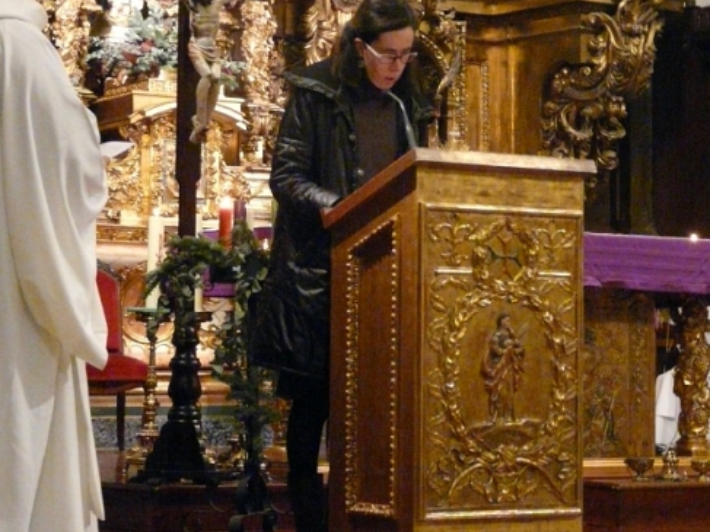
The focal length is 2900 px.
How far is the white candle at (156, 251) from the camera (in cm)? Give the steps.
Opposite edges: (156, 206), (153, 308)
Actual size parallel to the image plane: about 36.7 cm
Size in the image = sqrt((156 - 153)^2 + (308 - 206)^2) = 102 px
Depth = focal length * actual size / size in the image = 2900 * 36.7 / 102 = 1043.4 cm
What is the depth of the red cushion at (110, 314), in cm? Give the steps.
Opposite edges: (105, 269), (118, 352)
Actual size parallel to the image plane: about 36.0 cm
Size in the image = sqrt((118 - 105)^2 + (352 - 269)^2) = 84 px
Depth = focal length * actual size / size in the image = 2900 * 36.0 / 84 = 1242.9 cm
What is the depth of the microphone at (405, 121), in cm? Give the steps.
Opposite edges: (391, 91), (414, 148)
Actual size parallel to the image plane: about 16.2 cm
Size in the image = sqrt((414 - 391)^2 + (148 - 91)^2) = 61 px
Depth = focal length * actual size / size in the image = 2900 * 16.2 / 61 = 770.2 cm
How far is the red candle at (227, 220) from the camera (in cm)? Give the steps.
Opposite edges: (226, 195), (225, 246)
Actual size parallel to the image plane: about 17.9 cm
Size in the image = sqrt((226 - 225)^2 + (246 - 195)^2) = 51 px
Depth = focal length * actual size / size in the image = 2900 * 17.9 / 51 = 1017.8 cm
